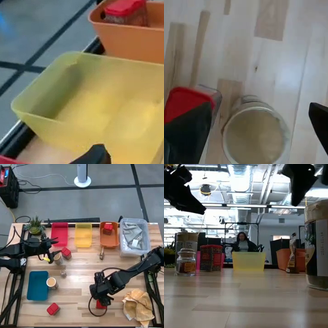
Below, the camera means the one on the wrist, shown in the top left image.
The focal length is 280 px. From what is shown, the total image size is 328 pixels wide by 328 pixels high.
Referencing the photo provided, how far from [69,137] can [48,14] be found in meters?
2.811

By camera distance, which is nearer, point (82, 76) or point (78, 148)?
point (78, 148)

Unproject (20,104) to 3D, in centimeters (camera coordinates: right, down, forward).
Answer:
(-7.6, 3.0, 39.1)

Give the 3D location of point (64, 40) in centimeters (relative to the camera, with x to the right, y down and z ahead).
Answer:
(-12.6, -34.2, 250.8)

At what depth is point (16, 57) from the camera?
2515mm

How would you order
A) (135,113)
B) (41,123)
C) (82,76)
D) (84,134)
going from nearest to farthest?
(84,134)
(41,123)
(135,113)
(82,76)

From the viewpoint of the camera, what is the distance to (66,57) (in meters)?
0.450

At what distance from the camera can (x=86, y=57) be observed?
1.409 ft

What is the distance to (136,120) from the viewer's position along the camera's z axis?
15.15 inches

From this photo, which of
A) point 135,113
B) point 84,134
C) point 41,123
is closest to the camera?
point 84,134

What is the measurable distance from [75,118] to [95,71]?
0.253ft

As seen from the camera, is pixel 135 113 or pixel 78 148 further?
pixel 135 113

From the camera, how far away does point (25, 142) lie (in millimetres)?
413

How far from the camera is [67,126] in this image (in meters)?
0.327

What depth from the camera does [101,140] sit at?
0.310m

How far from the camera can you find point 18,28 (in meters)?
2.957

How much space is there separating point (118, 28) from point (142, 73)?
0.098m

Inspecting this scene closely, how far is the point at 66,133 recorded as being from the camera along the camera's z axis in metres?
0.344

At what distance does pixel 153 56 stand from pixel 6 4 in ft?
10.927

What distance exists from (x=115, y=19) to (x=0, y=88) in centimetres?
183.7

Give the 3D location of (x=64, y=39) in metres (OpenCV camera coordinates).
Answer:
(-0.135, -0.361, 2.541)

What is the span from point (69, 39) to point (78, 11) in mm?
535

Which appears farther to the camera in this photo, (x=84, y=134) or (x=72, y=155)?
(x=72, y=155)
